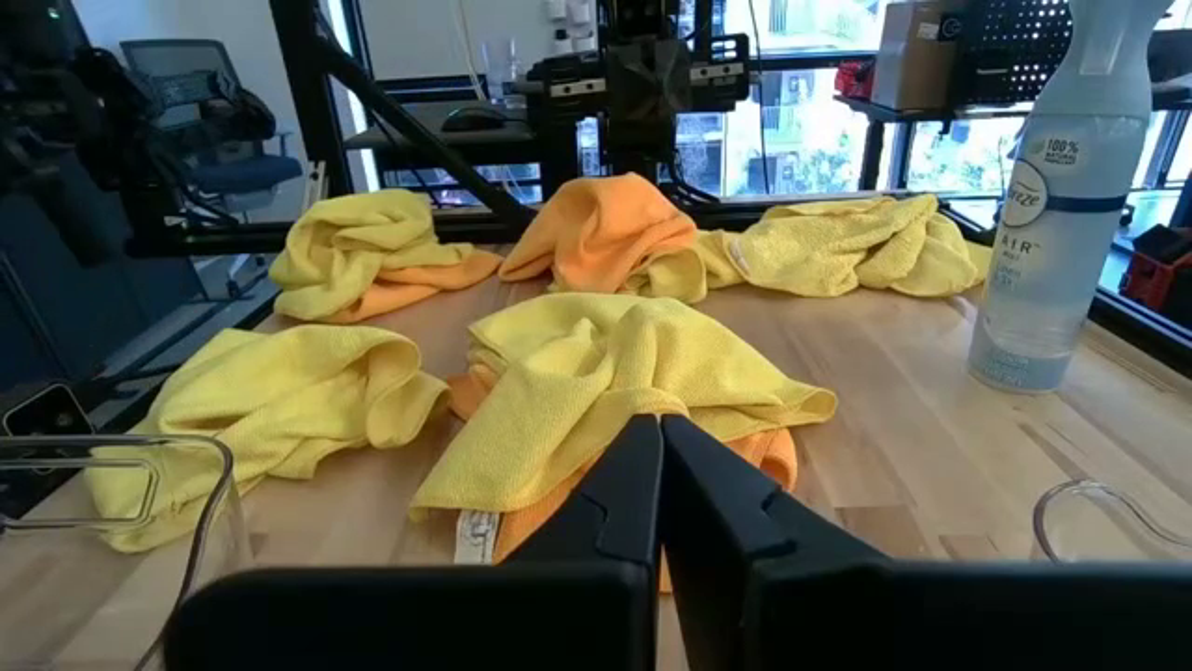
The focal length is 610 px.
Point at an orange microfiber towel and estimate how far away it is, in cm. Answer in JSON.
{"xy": [609, 230], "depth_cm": 54.1}
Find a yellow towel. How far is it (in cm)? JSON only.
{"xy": [317, 390], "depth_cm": 38.9}
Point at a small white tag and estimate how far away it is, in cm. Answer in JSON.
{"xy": [477, 524], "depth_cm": 30.3}
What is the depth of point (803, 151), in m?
3.497
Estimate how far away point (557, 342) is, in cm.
36.1
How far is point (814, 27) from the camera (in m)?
3.277
